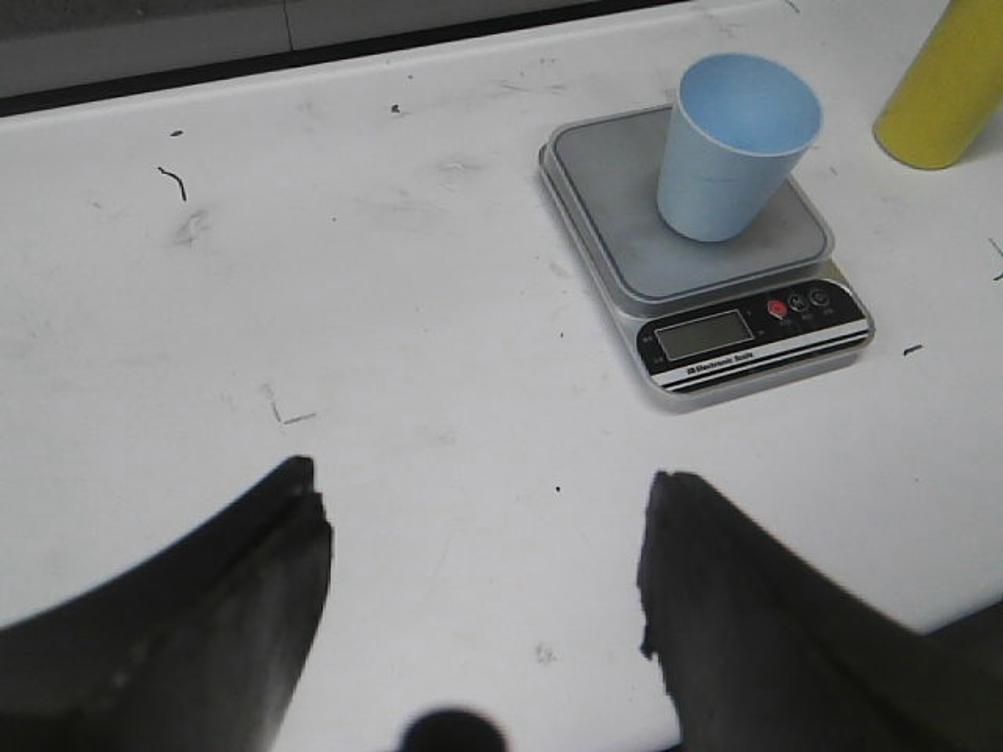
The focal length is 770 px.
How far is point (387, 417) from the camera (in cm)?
41.7
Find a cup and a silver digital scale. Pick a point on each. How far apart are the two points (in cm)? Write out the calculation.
Cup: pixel (746, 118), depth ≈ 43.4 cm
Silver digital scale: pixel (754, 312), depth ≈ 44.7 cm
Offset across the image ≈ 10.9 cm
Depth offset = 44.7 - 43.4 = 1.3 cm
Total distance = sqrt(offset across the image^2 + depth offset^2) = sqrt(10.9^2 + 1.3^2) = 11.0 cm
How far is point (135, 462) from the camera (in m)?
0.393
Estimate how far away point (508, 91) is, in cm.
56.5
